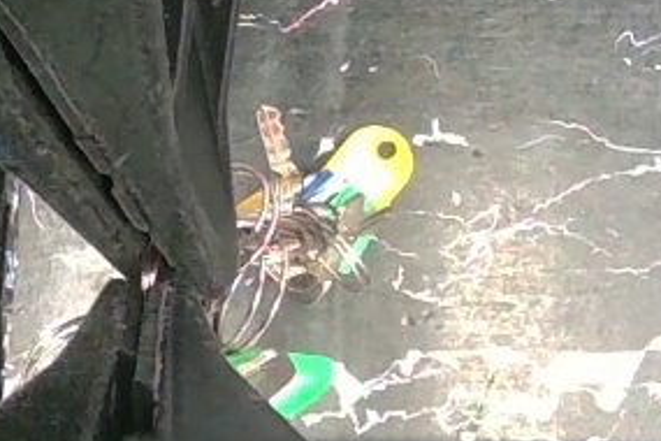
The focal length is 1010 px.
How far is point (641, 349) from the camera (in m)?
0.30
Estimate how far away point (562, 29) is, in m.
0.31
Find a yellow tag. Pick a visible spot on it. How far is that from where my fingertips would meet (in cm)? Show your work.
Where the fingertips would meet: at (145, 301), depth ≈ 14.9 cm
Yellow tag: at (372, 161), depth ≈ 30.7 cm
Ahead = object depth − fingertip depth = 30.7 − 14.9 = 15.8 cm
Right of the fingertips ≈ 6.1 cm
Down from the fingertips ≈ -2.4 cm
Total distance = √(ahead² + right² + down²) = √(15.8² + 6.1² + (-2.4)²) = 17.1 cm
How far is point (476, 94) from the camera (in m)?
0.31
